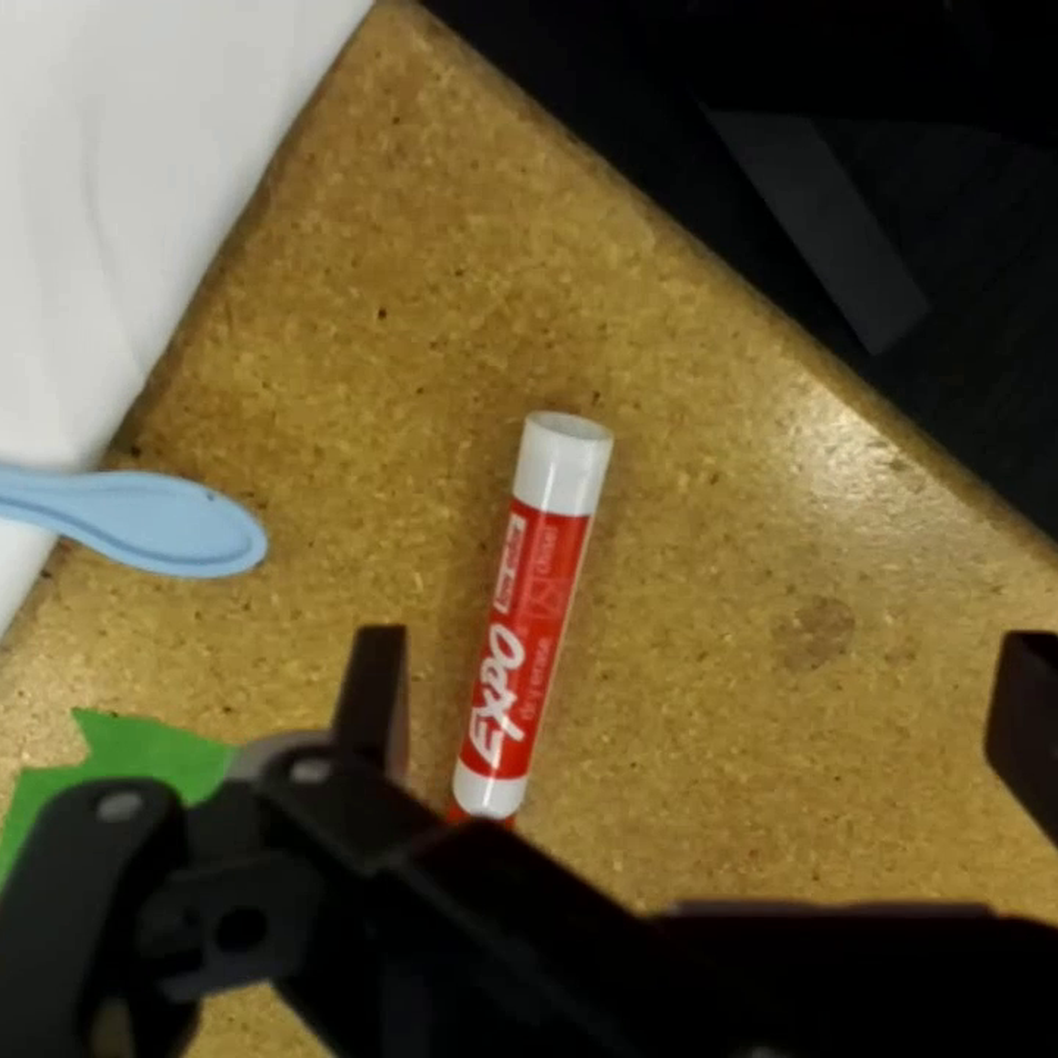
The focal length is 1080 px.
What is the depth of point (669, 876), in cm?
26.7
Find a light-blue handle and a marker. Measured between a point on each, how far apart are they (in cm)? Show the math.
Light-blue handle: pixel (149, 519), depth ≈ 19.9 cm
Marker: pixel (567, 443), depth ≈ 20.2 cm
Offset in the image plane ≈ 7.9 cm
Depth offset = 20.2 - 19.9 = 0.3 cm
Straight-line distance = √(offset in the image plane² + depth offset²) = √(7.9² + 0.3²) = 7.9 cm
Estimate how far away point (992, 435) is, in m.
1.036
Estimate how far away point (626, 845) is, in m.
0.261
